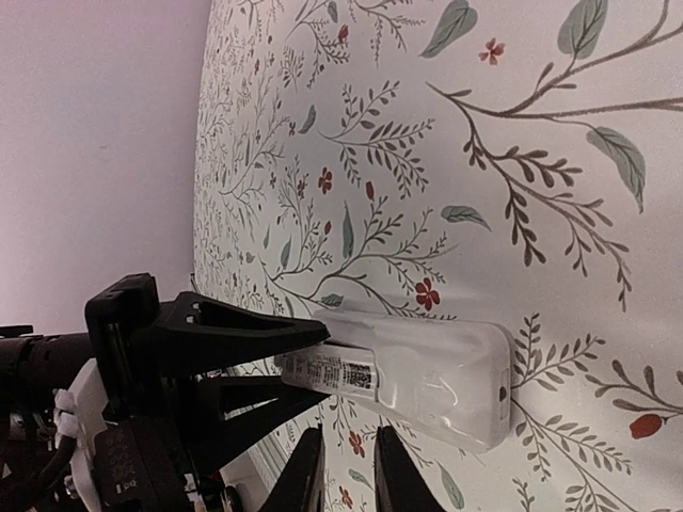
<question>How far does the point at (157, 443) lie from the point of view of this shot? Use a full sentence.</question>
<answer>As far as I can tell, the point at (157, 443) is 8.5 cm from the camera.</answer>
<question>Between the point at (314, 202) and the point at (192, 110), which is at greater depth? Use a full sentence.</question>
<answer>Between the point at (192, 110) and the point at (314, 202), the one that lies farther from the camera is the point at (192, 110).</answer>
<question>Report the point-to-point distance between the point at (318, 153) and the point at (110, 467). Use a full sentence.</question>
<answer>The real-world distance between the point at (318, 153) and the point at (110, 467) is approximately 20.5 cm.</answer>
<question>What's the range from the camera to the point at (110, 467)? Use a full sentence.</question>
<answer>From the viewpoint of this photo, the point at (110, 467) is 7.0 cm away.</answer>
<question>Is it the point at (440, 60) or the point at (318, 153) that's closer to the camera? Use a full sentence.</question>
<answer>When the point at (440, 60) and the point at (318, 153) are compared by distance to the camera, the closer is the point at (440, 60).</answer>
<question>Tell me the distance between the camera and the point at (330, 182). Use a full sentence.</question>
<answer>From the lens, the point at (330, 182) is about 21.8 cm away.</answer>
